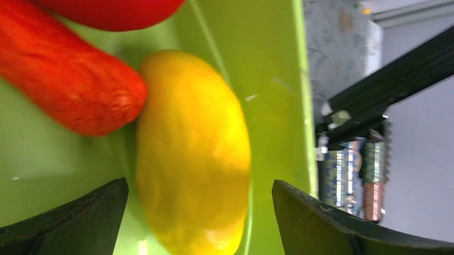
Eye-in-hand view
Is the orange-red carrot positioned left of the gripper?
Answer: Yes
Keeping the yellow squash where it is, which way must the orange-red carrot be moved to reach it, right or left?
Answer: right
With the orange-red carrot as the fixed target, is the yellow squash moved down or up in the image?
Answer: up
